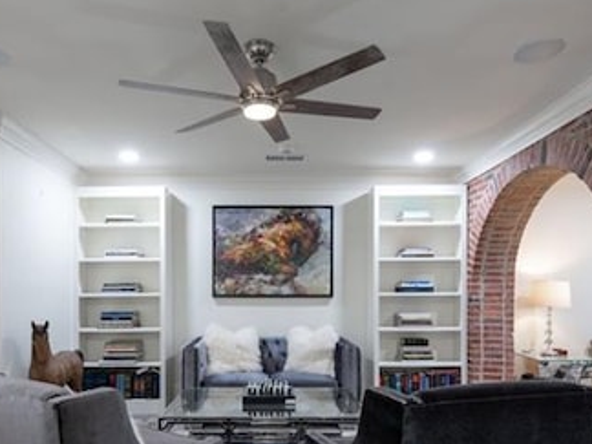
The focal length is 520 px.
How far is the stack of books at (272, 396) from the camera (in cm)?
334.6
